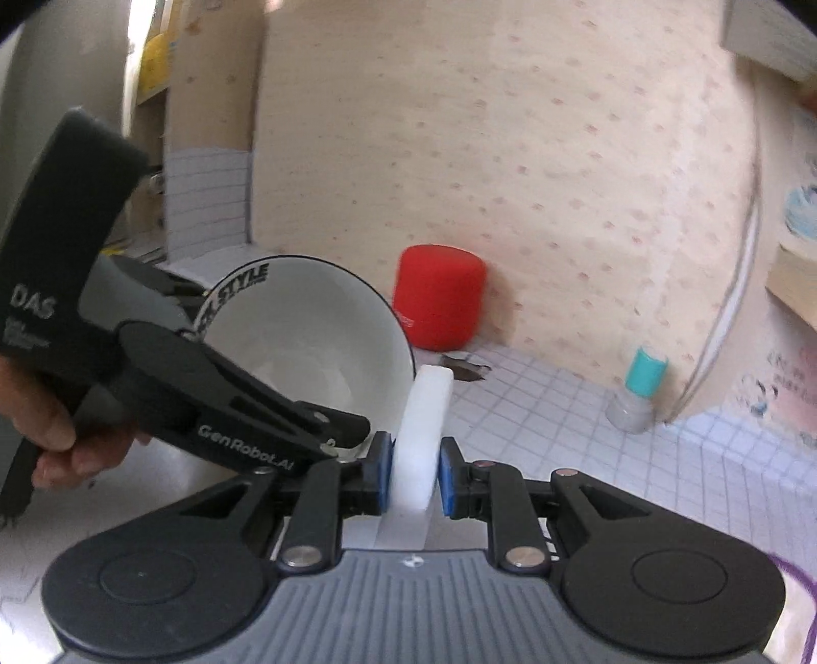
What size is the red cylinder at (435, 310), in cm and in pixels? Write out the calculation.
Physical span ~ 9.3 cm
Edges: (429, 349), (446, 246)
Apparent span = sqrt((446 - 429)**2 + (349 - 246)**2) = 104 px
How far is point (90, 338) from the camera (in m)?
0.079
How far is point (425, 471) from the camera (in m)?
0.111
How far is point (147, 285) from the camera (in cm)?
14.2
